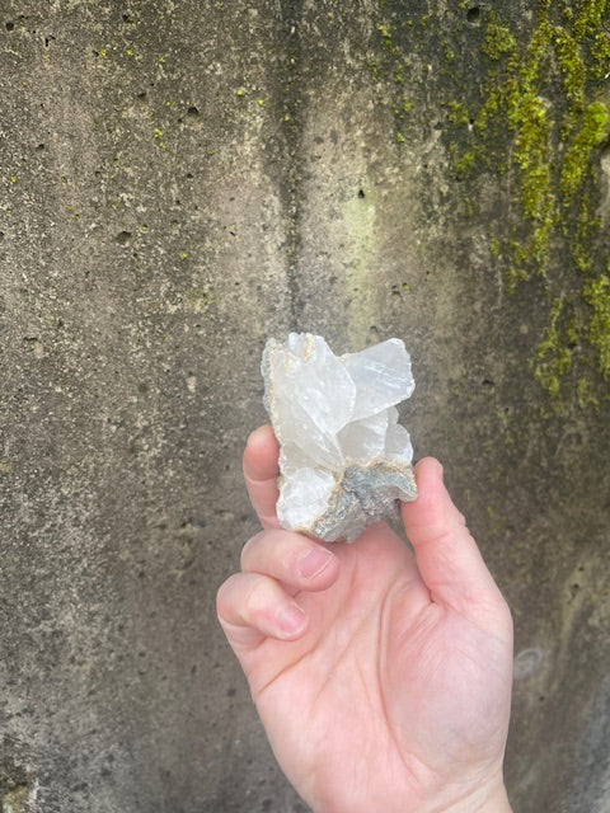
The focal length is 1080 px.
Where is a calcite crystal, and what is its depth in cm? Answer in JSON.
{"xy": [338, 435], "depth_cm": 36.2}
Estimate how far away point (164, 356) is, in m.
0.397
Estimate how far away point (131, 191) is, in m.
0.377
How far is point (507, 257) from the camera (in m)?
0.416
